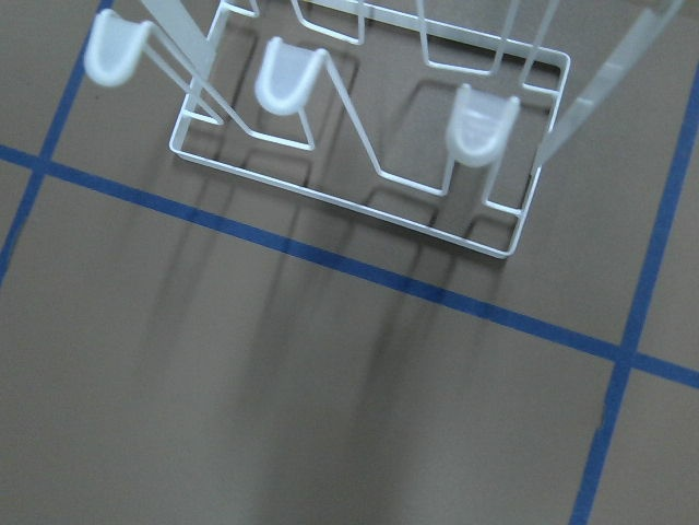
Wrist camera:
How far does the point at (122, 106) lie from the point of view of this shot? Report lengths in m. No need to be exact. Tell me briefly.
Somewhere near 0.35 metres.

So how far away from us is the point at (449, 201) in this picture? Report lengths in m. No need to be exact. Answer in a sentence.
The depth is 0.32 metres.

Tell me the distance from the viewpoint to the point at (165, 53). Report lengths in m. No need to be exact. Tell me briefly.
Somewhere near 0.35 metres.

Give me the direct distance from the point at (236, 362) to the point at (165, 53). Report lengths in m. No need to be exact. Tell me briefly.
Roughly 0.22 metres in a straight line.

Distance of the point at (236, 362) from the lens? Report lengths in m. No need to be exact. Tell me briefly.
0.32 metres from the camera.

